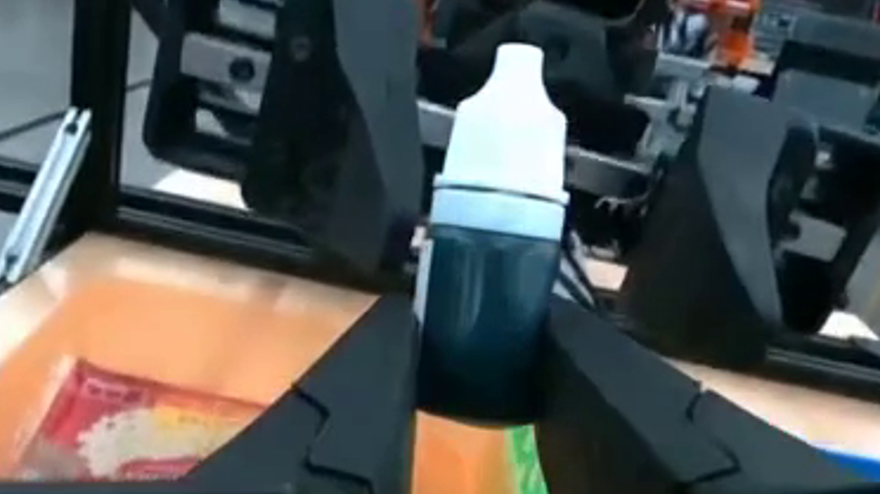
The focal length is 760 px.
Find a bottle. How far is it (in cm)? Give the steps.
Position in the image: (488, 268)
Edge pixels: (465, 420), (521, 46)
Size in the image = sqrt((521 - 465)^2 + (420 - 46)^2) = 378 px
Physical size ≈ 5.2 cm
Depth = focal length * physical size / size in the image = 760 * 5.2 / 378 = 10.5 cm
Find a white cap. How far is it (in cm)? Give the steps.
Position in the image: (502, 157)
Edge pixels: (457, 111), (565, 126)
Size in the image = sqrt((565 - 457)^2 + (126 - 111)^2) = 109 px
Physical size ≈ 1.5 cm
Depth = focal length * physical size / size in the image = 760 * 1.5 / 109 = 10.5 cm
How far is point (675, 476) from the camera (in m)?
0.06
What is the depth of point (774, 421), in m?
0.56
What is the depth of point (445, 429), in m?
0.47
